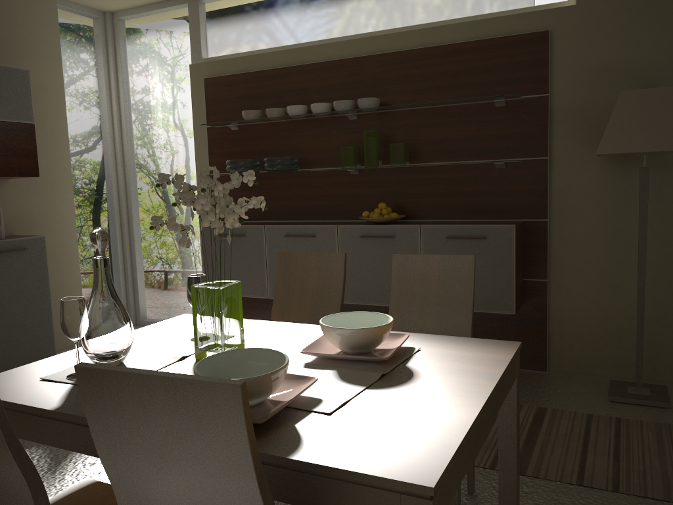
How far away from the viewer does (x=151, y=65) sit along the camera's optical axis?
536 cm

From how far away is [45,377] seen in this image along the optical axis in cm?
170

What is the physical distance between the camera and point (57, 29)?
4.88 metres

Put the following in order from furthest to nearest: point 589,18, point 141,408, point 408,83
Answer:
point 408,83, point 589,18, point 141,408

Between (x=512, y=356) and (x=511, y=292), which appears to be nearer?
(x=512, y=356)

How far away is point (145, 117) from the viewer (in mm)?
5464

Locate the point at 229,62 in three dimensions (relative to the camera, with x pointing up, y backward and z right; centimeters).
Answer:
(158, -485, -89)

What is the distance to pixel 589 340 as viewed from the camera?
387cm

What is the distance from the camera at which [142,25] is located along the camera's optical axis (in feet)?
17.6

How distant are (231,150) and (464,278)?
3019 mm

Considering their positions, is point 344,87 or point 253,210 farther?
point 253,210

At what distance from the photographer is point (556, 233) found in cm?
388

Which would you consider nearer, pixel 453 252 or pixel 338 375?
pixel 338 375

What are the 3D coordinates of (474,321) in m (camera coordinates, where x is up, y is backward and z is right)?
(-0.49, -4.16, 0.98)

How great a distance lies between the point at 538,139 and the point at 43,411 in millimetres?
3331

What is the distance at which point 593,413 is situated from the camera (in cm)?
326

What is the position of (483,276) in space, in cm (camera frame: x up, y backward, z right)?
(-15, -374, 94)

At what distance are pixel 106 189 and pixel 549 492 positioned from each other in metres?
4.63

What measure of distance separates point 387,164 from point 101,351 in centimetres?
293

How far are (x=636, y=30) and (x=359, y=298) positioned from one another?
2.44 metres

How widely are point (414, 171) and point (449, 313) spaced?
2.01 metres

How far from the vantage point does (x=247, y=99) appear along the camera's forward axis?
15.6 feet

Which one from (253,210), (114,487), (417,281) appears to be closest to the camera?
(114,487)
